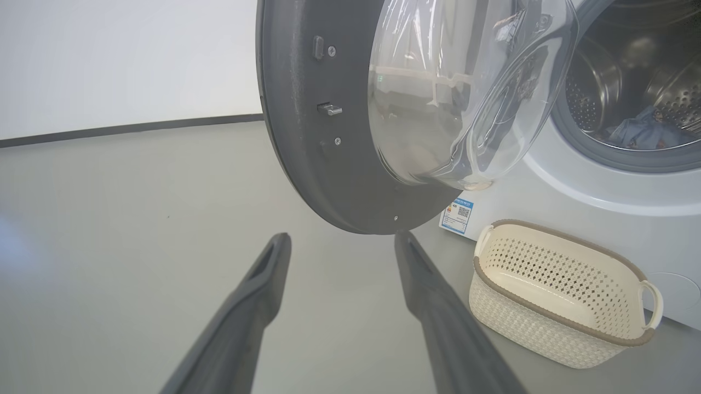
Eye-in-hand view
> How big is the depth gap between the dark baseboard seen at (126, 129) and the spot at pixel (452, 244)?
79.4cm
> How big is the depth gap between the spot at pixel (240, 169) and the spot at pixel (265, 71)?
89.8cm
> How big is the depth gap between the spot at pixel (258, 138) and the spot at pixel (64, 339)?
88.9cm
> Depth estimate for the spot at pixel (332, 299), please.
58.5cm
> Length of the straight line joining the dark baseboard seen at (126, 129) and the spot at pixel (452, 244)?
183.4cm
